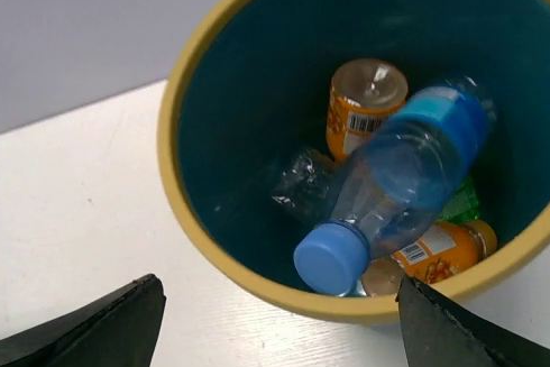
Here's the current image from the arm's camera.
- the blue cap @ 341,264 approach depth from fingertips (cm): 5.1
- the bin @ 506,23 or the blue-capped bottle @ 396,182 closer to end-of-arm tool: blue-capped bottle
- the blue cap @ 341,264 lateral position vs fingertips (cm; use signs: + is left): -2.8
